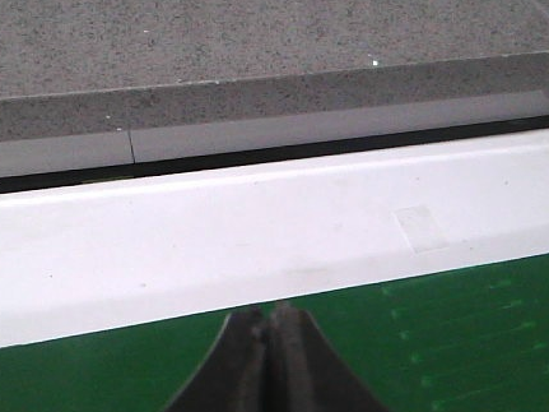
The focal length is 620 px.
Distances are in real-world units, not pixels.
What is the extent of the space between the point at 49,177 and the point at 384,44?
304 millimetres

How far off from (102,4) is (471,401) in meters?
0.441

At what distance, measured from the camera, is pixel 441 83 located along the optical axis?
519mm

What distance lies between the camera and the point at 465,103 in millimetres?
561

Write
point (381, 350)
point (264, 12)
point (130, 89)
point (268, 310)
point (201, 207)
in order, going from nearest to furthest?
point (381, 350)
point (268, 310)
point (130, 89)
point (201, 207)
point (264, 12)

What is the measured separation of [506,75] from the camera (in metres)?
0.527

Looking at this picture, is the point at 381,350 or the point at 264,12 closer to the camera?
the point at 381,350

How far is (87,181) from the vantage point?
0.535 metres

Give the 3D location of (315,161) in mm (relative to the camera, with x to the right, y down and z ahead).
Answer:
(36, -40, 558)

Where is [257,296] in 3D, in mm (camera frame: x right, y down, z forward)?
(-12, 67, 459)

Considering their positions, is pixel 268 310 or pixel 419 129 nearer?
pixel 268 310

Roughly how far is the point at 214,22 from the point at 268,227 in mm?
184

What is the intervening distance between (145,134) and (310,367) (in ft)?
1.481

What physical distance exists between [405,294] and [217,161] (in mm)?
253

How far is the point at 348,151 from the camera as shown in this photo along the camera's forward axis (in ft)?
1.913

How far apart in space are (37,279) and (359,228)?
0.251 metres

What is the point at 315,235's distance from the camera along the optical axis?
19.65 inches

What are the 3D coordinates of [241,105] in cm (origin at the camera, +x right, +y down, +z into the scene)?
(-2.6, -8.0, 49.8)

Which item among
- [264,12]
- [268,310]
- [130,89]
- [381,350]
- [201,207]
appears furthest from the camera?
[264,12]

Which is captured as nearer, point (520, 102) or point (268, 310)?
point (268, 310)

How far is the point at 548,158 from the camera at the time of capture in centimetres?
57.0

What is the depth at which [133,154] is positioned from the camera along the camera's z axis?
53.5 centimetres

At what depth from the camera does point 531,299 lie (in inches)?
14.86
